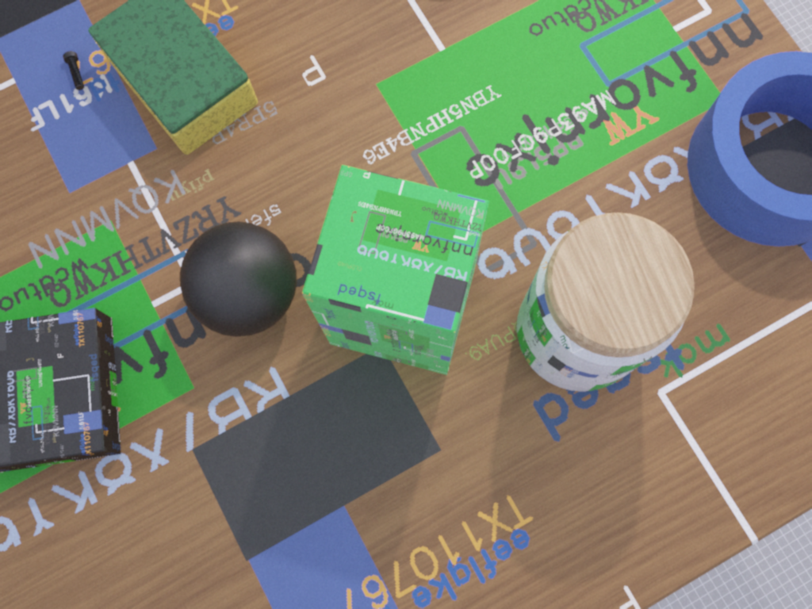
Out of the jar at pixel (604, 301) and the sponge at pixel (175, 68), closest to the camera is the jar.
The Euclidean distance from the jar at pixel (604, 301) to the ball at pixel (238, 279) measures 7.6 inches.
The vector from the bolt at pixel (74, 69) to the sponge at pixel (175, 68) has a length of 3.3 inches.
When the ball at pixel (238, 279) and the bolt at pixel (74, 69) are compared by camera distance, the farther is the bolt.
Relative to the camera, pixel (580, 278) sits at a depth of 15.6 inches.
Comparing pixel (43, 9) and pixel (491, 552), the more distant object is pixel (43, 9).
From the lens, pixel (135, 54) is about 20.3 inches away.
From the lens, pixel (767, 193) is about 18.7 inches away.
